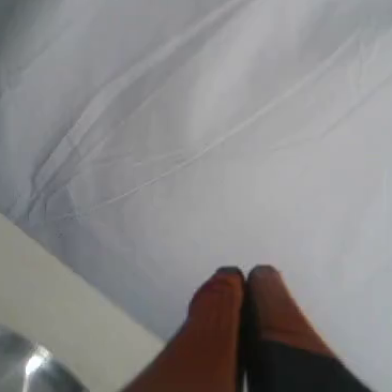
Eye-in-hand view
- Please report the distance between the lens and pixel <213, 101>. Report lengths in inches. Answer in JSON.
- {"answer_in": 32.7}
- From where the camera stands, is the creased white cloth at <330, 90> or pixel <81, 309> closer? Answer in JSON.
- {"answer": "pixel <81, 309>"}
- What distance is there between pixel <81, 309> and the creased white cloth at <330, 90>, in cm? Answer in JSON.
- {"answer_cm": 49.7}
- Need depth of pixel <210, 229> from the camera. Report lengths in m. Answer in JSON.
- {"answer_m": 0.889}
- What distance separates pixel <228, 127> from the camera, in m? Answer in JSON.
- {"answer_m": 0.842}
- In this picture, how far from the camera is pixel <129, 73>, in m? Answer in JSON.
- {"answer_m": 0.811}
